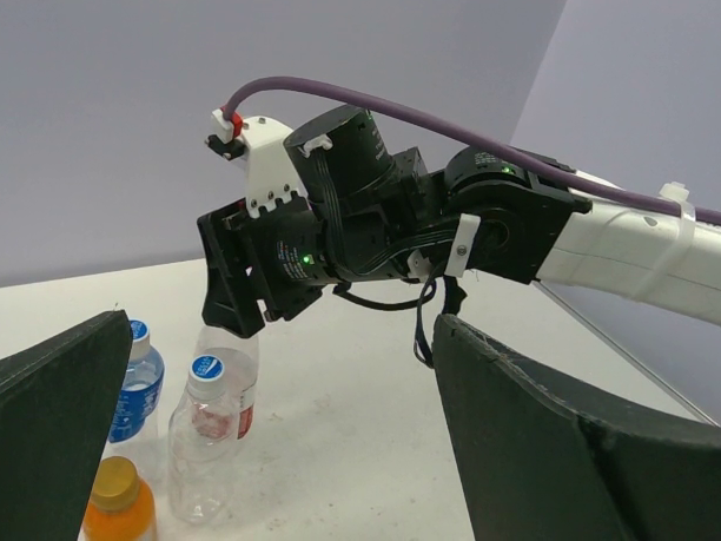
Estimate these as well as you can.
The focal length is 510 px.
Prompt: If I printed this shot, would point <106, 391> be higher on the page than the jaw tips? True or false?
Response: False

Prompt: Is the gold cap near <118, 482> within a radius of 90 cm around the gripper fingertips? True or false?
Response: True

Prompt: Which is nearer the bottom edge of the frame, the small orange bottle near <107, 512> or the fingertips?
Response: The small orange bottle near <107, 512>

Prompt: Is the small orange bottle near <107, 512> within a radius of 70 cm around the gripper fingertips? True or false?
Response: True

